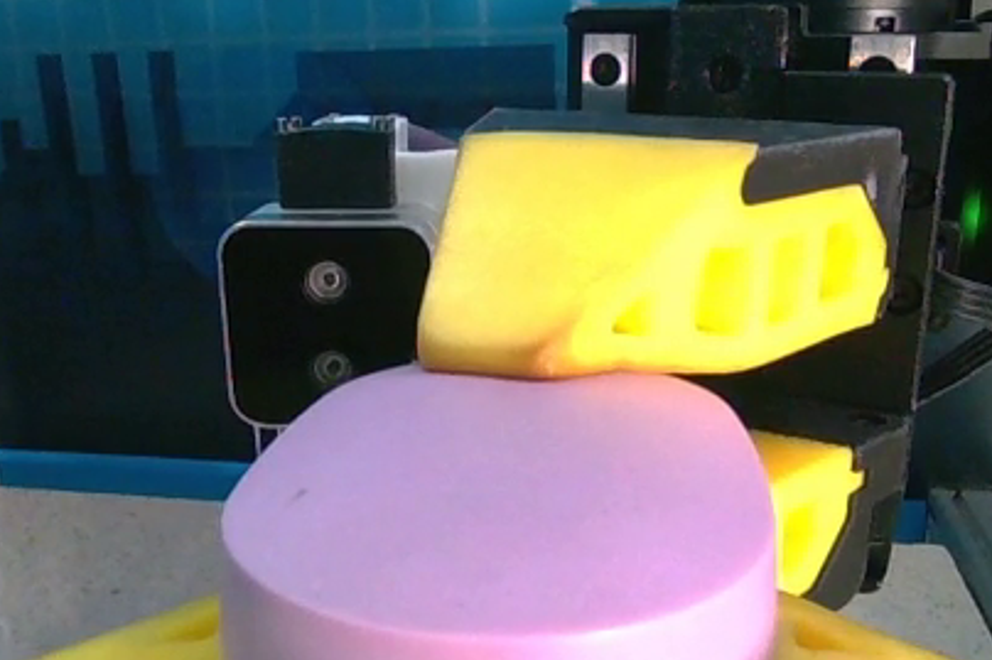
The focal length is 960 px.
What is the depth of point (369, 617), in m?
0.06
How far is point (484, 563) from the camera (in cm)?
6.2
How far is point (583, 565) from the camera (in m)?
0.06
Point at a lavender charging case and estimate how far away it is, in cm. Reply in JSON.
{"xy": [502, 590], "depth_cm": 5.9}
